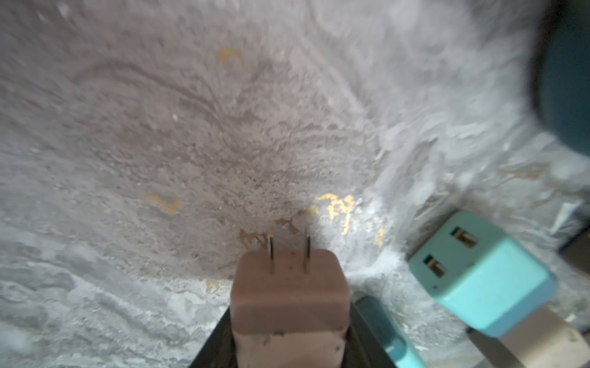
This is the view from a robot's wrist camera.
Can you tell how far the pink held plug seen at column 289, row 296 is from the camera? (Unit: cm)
6.8 cm
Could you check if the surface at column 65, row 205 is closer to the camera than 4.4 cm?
no
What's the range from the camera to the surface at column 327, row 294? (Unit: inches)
2.7 in
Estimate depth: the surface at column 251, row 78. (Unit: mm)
75 mm
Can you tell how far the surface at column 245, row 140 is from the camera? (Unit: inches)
3.3 in
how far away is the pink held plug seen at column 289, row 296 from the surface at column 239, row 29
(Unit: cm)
8.5 cm
